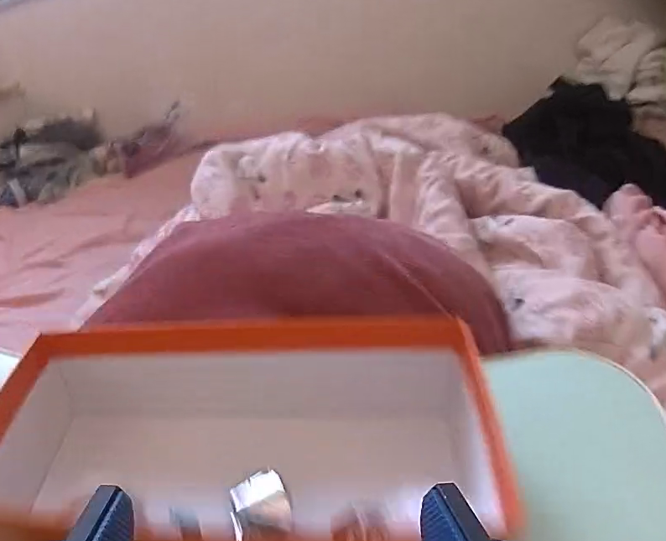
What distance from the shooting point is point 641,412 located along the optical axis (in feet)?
0.949

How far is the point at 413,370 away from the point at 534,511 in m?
0.105

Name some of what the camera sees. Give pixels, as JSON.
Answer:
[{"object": "pink bed", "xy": [24, 259]}]

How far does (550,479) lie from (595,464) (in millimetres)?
33

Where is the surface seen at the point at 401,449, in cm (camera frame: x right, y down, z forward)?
(4.0, 10.0, 28.0)

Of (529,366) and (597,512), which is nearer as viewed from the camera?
(597,512)

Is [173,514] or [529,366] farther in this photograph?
[529,366]

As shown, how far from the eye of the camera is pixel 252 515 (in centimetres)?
23.5

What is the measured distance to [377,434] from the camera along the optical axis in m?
0.292

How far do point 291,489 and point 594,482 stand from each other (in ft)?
0.561

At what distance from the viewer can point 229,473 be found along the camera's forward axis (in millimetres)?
268

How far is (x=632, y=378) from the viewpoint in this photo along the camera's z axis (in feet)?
1.044

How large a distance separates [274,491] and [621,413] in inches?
8.85

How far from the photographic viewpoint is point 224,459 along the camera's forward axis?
27.7 cm

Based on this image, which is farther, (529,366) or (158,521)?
(529,366)

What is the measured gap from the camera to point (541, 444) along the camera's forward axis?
0.273 meters

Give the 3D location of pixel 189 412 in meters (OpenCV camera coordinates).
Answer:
(-0.090, 0.088, 0.306)

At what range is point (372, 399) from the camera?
0.299 m
